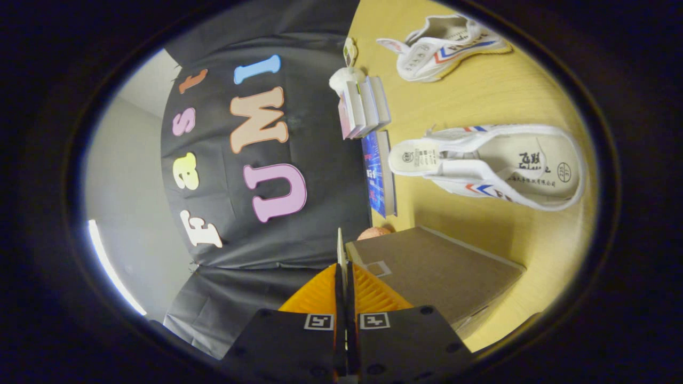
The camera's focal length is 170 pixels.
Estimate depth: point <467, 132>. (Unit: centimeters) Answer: roughly 11.6 centimeters
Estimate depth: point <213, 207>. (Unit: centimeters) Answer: roughly 82.8 centimeters
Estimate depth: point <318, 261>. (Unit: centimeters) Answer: roughly 94.8 centimeters
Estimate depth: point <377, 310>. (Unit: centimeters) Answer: roughly 7.6 centimeters
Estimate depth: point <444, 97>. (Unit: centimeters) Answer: roughly 18.8 centimeters
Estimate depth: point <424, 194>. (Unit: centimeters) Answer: roughly 33.9 centimeters
